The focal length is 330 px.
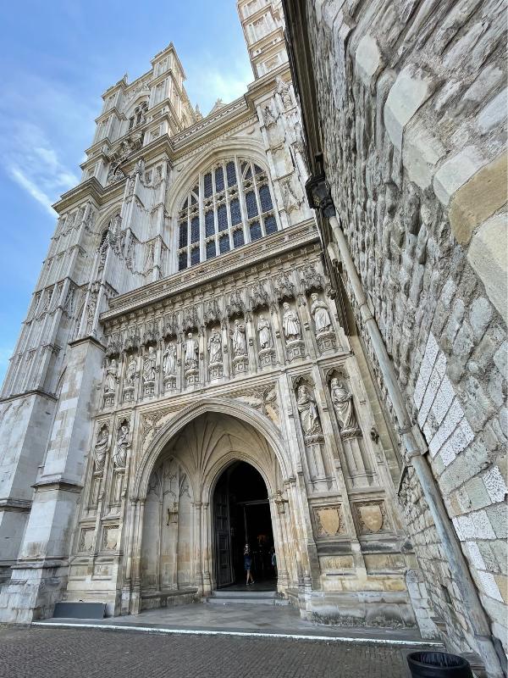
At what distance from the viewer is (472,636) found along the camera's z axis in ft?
8.04

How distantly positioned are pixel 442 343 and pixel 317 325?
613cm

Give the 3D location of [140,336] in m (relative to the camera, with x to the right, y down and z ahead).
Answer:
(-3.47, -0.09, 10.28)

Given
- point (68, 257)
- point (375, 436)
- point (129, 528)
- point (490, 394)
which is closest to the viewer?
point (490, 394)

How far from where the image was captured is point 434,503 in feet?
8.89

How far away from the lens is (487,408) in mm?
1486

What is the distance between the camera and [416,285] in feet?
6.53

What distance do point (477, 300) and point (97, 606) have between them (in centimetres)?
902

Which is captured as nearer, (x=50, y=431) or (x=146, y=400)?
(x=146, y=400)

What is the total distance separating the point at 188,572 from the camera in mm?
8242

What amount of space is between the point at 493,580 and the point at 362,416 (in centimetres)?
470

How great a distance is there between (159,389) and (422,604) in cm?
713

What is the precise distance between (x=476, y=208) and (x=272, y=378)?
6.81 meters

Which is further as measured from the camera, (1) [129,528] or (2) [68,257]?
(2) [68,257]

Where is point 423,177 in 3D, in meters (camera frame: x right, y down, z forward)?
(0.74, -0.70, 1.46)

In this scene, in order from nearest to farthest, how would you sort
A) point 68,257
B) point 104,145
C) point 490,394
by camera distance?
point 490,394, point 68,257, point 104,145

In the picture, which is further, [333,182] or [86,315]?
[86,315]

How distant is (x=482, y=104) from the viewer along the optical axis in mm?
1238

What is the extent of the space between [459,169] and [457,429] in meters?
1.41

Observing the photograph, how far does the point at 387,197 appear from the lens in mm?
2119

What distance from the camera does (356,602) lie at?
5.30m

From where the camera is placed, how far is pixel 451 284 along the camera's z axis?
1.54 meters

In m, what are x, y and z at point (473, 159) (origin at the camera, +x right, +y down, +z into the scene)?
(0.81, -0.66, 1.23)
